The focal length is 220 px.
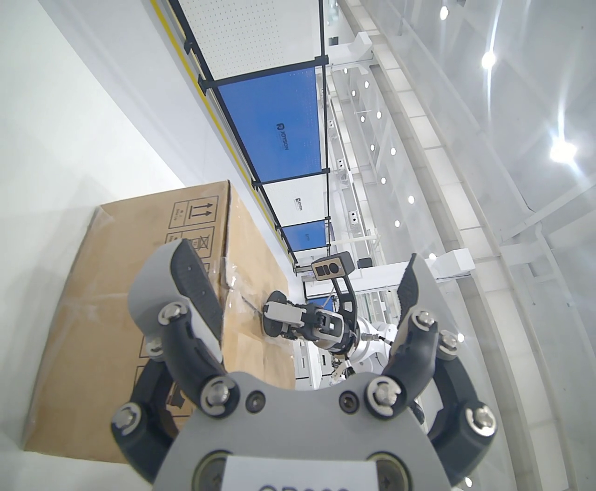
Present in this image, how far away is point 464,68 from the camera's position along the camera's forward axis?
7.057m

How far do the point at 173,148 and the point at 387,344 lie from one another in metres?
1.683

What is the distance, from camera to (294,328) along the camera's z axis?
0.992 ft

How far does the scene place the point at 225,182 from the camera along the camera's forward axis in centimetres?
23.5

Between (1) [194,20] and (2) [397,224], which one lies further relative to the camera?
(2) [397,224]

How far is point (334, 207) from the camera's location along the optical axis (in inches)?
391.69

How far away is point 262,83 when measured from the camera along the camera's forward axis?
6.827 ft

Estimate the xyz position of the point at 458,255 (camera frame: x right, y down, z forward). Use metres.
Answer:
(5.155, 0.321, 7.293)

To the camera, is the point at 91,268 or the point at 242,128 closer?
the point at 91,268

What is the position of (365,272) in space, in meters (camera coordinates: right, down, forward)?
(2.318, 0.999, 8.305)

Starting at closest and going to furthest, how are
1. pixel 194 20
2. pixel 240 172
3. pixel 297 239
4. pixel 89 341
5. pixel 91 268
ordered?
1. pixel 89 341
2. pixel 91 268
3. pixel 194 20
4. pixel 240 172
5. pixel 297 239

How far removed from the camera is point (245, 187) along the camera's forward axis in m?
3.006

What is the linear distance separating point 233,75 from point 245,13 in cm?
49.5

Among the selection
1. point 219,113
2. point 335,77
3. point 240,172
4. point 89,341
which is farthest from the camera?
point 335,77

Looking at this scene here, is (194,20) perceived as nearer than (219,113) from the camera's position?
Yes

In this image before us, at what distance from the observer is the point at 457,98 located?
25.194 feet

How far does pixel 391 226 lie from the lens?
10.069 m

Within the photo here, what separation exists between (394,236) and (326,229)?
5.983 m

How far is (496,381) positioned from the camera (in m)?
6.942

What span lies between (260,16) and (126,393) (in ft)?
7.824

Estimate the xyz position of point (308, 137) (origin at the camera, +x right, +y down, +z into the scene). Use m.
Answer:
(0.059, -1.354, 2.744)

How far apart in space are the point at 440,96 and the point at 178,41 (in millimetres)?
10260

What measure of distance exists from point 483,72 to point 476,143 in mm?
2230
